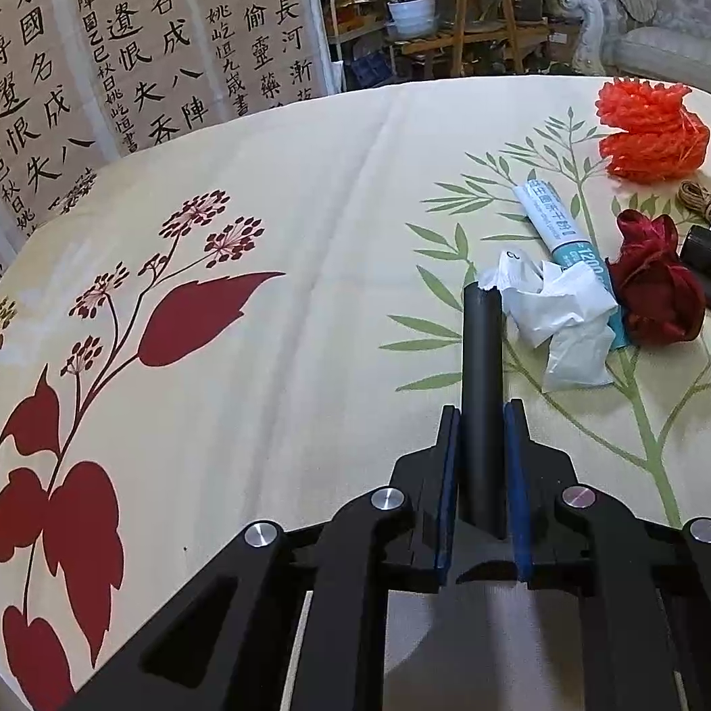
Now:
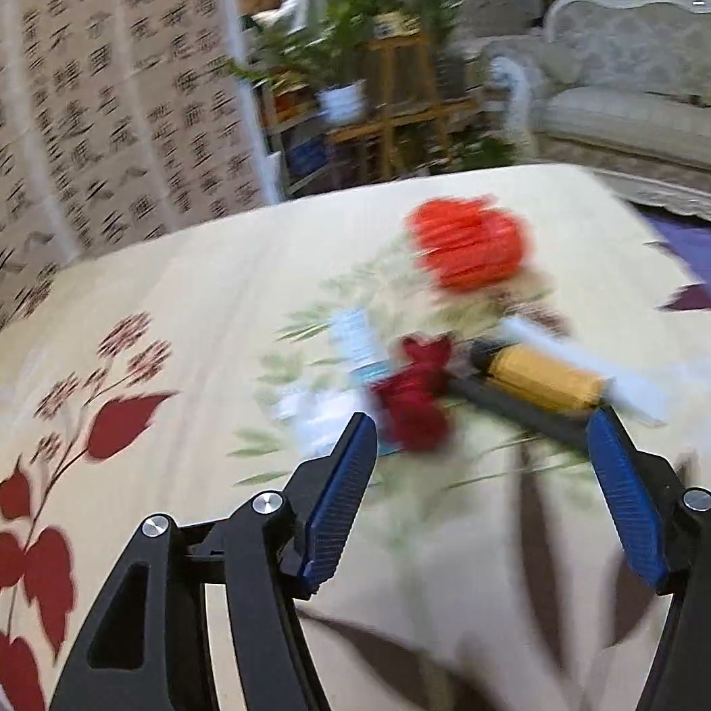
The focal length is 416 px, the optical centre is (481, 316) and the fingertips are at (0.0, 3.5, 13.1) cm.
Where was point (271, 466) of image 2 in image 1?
[452, 364]
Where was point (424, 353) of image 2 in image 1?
[654, 231]
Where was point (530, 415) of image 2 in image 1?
out of view
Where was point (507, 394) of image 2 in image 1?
out of view
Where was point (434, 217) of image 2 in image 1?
[626, 95]
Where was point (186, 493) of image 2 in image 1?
[312, 408]
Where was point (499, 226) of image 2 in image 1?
[690, 119]
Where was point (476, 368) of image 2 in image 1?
[698, 259]
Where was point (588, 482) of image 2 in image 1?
out of view
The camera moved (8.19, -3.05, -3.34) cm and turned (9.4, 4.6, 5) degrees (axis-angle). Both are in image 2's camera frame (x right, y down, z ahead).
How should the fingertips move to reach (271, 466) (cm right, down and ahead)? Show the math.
In image 1: (452, 364)
Lens distortion: too large to triangulate
Estimated depth ≈ 17.2 cm
Right of the camera ≈ -10.1 cm
Down from the camera ≈ 7.2 cm
From the fingertips = (right, down, depth) - fingertips = (-10.1, 7.2, 17.2) - (0.0, 3.5, 13.1) = (-10.1, 3.7, 4.1) cm
Is that point where the fingertips would close? no
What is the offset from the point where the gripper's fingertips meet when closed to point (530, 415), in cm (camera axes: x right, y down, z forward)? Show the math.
In image 1: out of view, so can't triangulate
Estimated depth ≈ 18.3 cm
Right of the camera ≈ 2.2 cm
Down from the camera ≈ 4.5 cm
From the fingertips = (right, down, depth) - fingertips = (2.2, 4.5, 18.3) - (0.0, 3.5, 13.1) = (2.2, 1.0, 5.2) cm
Is that point where the fingertips would close? no
